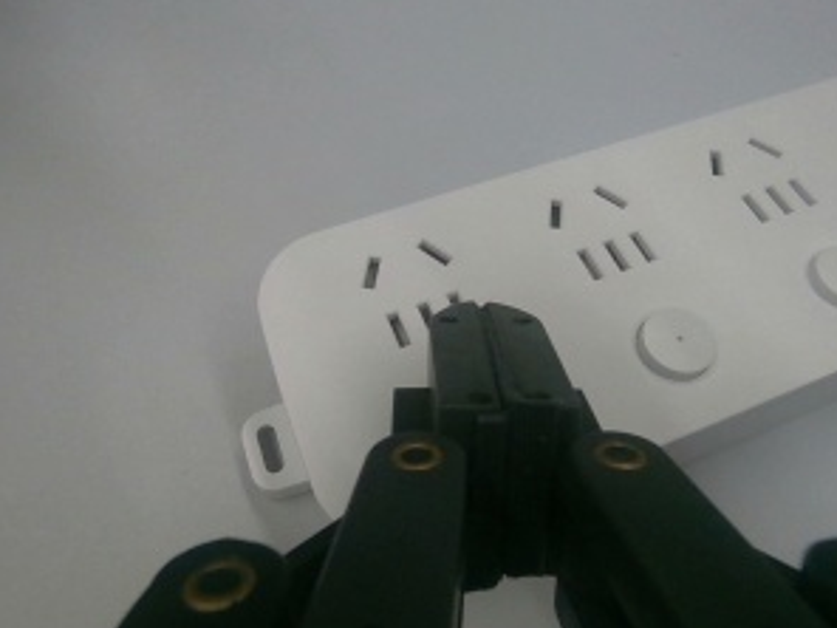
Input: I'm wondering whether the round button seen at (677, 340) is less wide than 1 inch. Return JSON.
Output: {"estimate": true}
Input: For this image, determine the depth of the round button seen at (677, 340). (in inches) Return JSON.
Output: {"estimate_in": 4.6}
